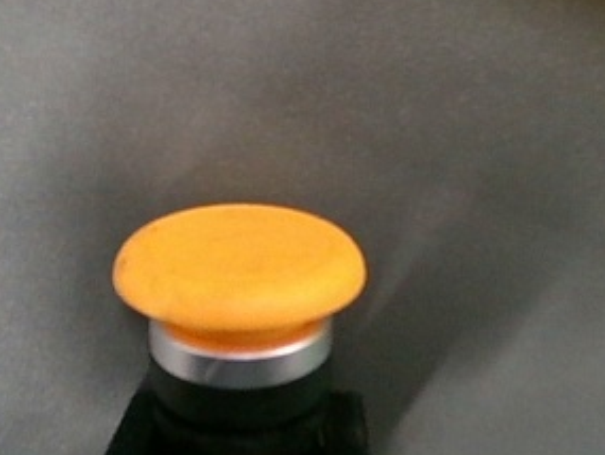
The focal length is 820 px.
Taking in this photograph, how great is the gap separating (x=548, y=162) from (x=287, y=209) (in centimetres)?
4.9

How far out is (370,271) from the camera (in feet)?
0.507

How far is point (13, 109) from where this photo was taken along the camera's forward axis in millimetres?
134

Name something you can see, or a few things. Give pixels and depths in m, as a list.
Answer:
- round orange-yellow cap [240, 262]: 0.127 m

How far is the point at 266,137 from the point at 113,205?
0.095 feet

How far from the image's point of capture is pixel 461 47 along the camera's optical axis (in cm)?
14.0

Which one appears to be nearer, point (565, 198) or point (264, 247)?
point (264, 247)

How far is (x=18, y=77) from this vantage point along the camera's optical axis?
0.132 m

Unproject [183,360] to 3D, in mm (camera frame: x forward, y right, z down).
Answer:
(126, -18, 20)

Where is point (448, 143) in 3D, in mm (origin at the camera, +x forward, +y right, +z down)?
(147, 26, -15)

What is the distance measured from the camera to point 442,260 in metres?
0.156

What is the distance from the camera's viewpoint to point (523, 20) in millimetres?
140

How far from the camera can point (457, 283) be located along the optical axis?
0.158 metres

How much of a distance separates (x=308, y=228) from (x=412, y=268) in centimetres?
2.8

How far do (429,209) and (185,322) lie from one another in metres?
0.053

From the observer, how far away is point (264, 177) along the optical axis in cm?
14.4

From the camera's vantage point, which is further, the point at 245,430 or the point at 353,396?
the point at 353,396
